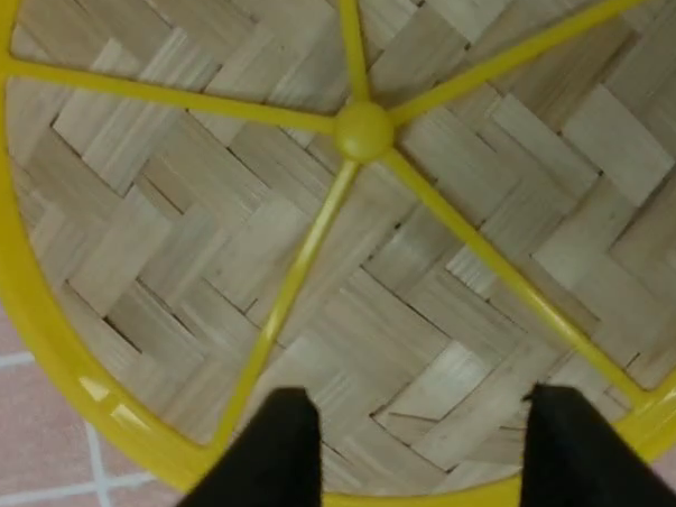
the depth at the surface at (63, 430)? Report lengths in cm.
approx. 29.3 centimeters
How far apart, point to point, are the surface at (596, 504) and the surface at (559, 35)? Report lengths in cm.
approx. 16.2 centimeters
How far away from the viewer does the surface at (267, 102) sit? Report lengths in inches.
approx. 9.5 inches
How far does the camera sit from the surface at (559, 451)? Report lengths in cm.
approx. 9.7 centimeters
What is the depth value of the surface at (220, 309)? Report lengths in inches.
approx. 10.1 inches
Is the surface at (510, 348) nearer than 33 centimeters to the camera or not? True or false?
true
